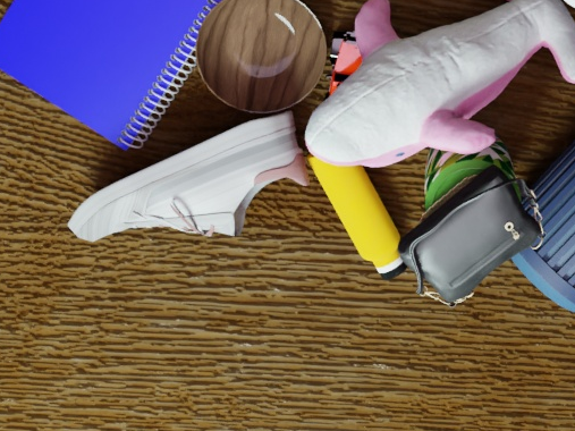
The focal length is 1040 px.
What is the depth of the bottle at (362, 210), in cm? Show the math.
Edge pixels: (325, 162), (390, 278)
Actual span ~ 12.9 cm
Span in the image = sqrt((390 - 325)**2 + (278 - 162)**2) = 133 px
Distance = focal length * actual span / span in the image = 1040 * 12.9 / 133 = 100.9 cm
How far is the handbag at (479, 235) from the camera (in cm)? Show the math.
Edge pixels: (418, 286), (533, 195)
Actual span ~ 12.0 cm
Span in the image = sqrt((533 - 418)**2 + (286 - 195)**2) = 147 px
Distance = focal length * actual span / span in the image = 1040 * 12.0 / 147 = 84.9 cm
